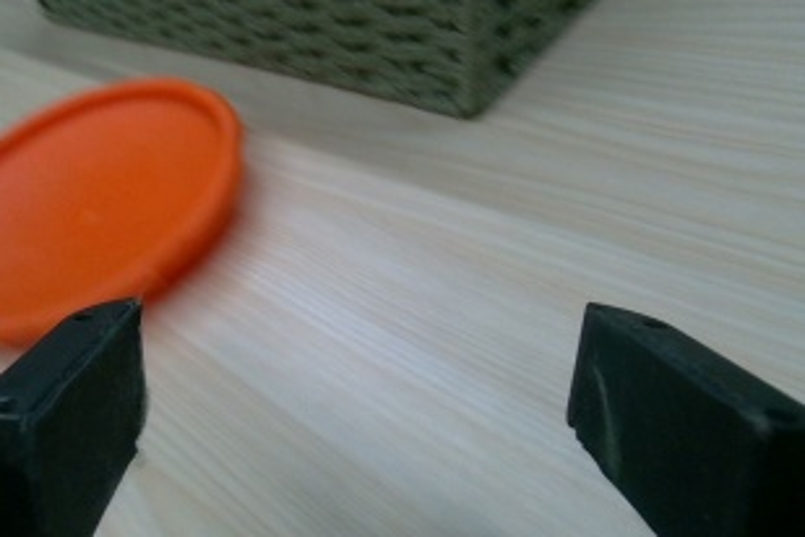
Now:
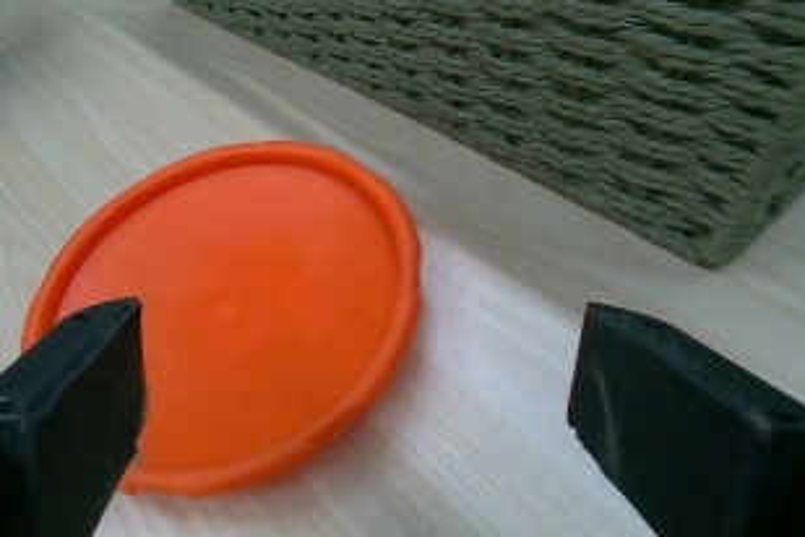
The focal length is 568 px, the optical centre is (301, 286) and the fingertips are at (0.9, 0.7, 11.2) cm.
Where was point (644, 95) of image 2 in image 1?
out of view
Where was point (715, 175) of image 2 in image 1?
[446, 33]
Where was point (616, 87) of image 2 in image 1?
out of view
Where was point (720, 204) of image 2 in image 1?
[456, 56]
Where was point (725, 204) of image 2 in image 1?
[459, 55]
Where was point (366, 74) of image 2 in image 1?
[206, 36]
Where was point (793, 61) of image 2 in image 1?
out of view
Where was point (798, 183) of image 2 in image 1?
[522, 48]
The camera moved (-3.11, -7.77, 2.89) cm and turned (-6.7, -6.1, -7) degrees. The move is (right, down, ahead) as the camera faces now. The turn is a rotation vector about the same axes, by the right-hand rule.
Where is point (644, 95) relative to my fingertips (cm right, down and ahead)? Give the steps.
Match in image 1: out of view, so can't triangulate
Estimated depth ≈ 16.6 cm
Right of the camera = (x - centre x) · depth / focal length = (644 - 301) · 16.6 / 568 = 10.0 cm
Down from the camera = (y - centre y) · depth / focal length = (95 - 286) · 16.6 / 568 = -5.6 cm
From the fingertips = (right, down, depth) - fingertips = (10.0, -5.6, 16.6) - (0.9, 0.7, 11.2) = (9.1, -6.3, 5.4) cm
Between the fingers? no
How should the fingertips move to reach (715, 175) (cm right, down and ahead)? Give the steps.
Match in image 1: (446, 33)
Lens distortion: small
Corrected for the turn = (446, 33) rotated by (6.7, 6.1, 7) degrees = (561, -37)
Disparity in y = -37 - 175 = -212 px
Pixels from centre = -37 - 286 = -323 px
Depth = (focal length · move down - pixels from centre · move ahead) / disparity = (568 · (-7.77) - (-323) · 2.89) / (-212) = (-4413.36 - (-933.47)) / (-212) = -3479.89 / (-212) = 16.4 cm
Right of the camera = (x - centre x) · depth / focal length = (715 - 301) · 16.4 / 568 = 12.0 cm
Down from the camera = (y - centre y) · depth / focal length = (175 - 286) · 16.4 / 568 = -3.2 cm
From the fingertips = (right, down, depth) - fingertips = (12.0, -3.2, 16.4) - (0.9, 0.7, 11.2) = (11.1, -3.9, 5.2) cm
Between the fingers? no
